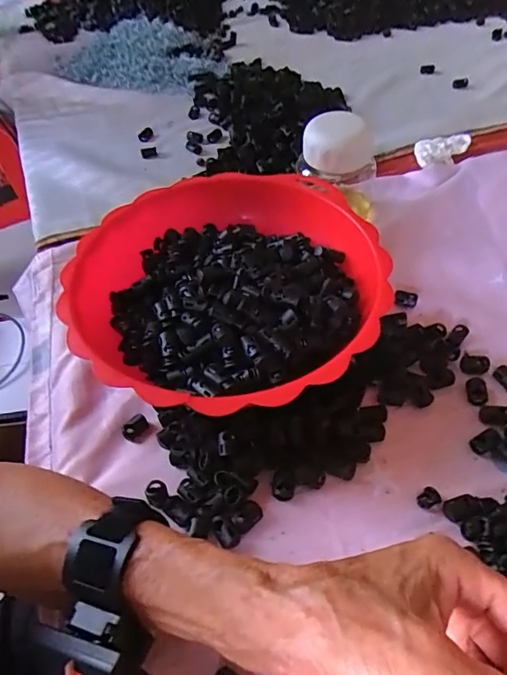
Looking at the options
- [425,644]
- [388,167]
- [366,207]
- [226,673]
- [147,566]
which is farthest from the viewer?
[388,167]

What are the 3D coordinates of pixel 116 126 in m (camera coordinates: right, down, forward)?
(-0.181, -0.278, 0.637)

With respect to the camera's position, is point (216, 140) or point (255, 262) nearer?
point (255, 262)

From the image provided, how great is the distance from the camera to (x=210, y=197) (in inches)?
17.15

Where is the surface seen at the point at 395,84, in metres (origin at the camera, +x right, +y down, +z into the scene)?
(0.203, -0.361, 0.688)

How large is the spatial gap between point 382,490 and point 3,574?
23.4 cm

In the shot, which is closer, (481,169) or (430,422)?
(430,422)

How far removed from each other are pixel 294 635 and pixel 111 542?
0.104 metres

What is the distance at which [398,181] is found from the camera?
537mm

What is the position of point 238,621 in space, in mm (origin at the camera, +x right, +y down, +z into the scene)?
(-6, 117, 199)

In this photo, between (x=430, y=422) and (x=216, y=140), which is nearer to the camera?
(x=430, y=422)

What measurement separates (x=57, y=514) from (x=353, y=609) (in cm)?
16.8

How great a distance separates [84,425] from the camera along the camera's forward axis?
0.370m

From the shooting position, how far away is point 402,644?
0.566 ft

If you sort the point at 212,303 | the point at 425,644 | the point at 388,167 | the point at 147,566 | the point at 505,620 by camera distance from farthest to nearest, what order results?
the point at 388,167 > the point at 212,303 > the point at 147,566 > the point at 505,620 > the point at 425,644

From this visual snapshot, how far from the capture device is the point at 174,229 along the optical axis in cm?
43.6

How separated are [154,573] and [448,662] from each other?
131mm

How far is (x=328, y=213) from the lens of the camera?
413mm

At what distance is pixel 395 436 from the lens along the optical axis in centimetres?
34.8

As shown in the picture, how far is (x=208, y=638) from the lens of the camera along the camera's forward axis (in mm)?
216

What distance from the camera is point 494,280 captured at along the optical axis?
1.462ft

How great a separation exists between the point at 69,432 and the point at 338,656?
258mm

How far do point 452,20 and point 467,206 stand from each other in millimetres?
548
